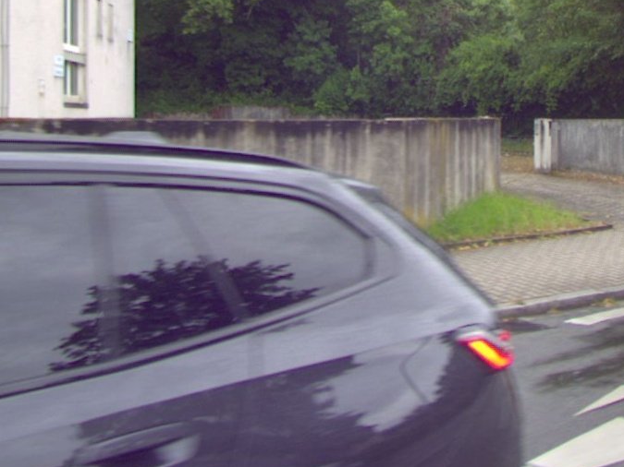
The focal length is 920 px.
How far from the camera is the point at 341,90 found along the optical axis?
3416cm

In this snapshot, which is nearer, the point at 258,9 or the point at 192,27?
the point at 192,27

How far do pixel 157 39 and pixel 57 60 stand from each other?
25891 millimetres

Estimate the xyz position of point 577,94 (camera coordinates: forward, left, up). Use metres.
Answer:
(28.54, -8.38, 4.22)

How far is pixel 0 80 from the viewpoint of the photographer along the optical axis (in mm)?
14346

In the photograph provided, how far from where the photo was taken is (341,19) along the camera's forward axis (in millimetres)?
36048

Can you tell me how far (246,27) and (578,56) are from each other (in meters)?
13.8

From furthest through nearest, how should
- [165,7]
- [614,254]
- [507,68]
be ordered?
[165,7] → [507,68] → [614,254]

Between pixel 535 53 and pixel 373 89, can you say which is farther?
pixel 373 89

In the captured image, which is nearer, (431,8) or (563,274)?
(563,274)

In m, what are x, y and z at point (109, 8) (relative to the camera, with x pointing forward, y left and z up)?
(20.94, 4.70, 5.03)

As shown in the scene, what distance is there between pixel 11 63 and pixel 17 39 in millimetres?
451

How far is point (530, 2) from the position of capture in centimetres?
3009

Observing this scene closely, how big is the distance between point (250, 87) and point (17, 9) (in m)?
21.7

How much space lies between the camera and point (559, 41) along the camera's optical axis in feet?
93.6

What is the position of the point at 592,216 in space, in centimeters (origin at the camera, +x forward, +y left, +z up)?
(1284, -393, 24)

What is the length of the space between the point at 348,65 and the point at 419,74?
814cm

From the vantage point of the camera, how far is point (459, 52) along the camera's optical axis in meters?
31.6

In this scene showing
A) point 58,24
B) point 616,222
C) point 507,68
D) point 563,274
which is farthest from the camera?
point 507,68

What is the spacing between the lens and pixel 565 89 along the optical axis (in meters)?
28.7

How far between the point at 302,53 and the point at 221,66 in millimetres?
5604

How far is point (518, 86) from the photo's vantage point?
1160 inches

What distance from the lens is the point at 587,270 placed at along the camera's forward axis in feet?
31.1
